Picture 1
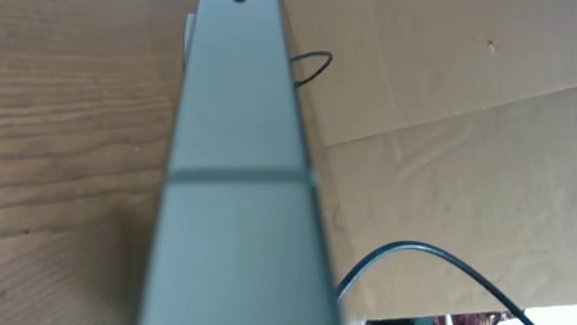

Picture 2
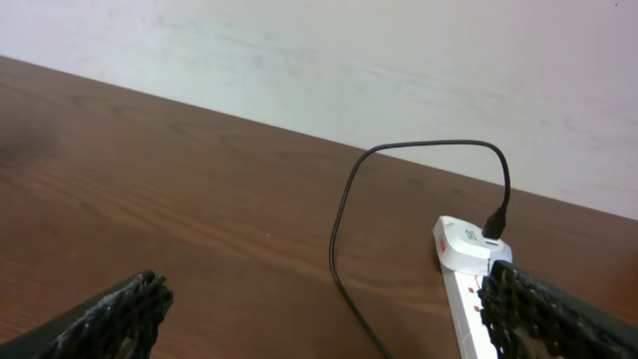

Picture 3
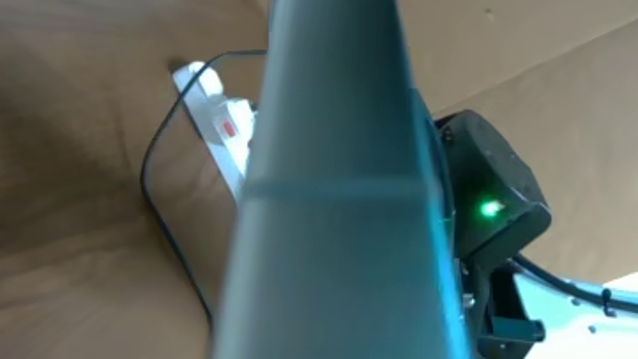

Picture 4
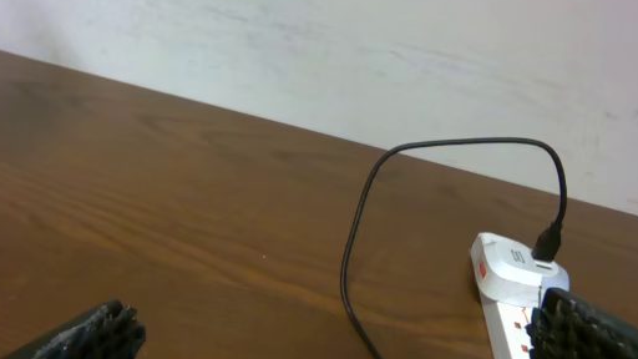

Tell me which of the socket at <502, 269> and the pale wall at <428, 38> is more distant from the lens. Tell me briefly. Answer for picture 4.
The pale wall, by depth.
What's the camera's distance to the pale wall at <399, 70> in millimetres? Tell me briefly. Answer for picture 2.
Roughly 521 mm.
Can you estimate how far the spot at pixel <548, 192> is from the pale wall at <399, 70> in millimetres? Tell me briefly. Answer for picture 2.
They're about 341 mm apart.
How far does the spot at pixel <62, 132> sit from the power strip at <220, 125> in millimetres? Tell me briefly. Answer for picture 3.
Roughly 207 mm.
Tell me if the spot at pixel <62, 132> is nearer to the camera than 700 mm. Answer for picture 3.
Yes
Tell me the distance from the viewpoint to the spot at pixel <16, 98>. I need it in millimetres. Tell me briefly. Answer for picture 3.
The depth is 440 mm.
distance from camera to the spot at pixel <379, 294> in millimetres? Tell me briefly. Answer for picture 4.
Roughly 344 mm.
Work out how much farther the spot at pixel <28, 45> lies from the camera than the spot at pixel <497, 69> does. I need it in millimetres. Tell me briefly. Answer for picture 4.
It's 139 mm farther away.
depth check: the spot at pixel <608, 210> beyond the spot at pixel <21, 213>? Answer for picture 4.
Yes
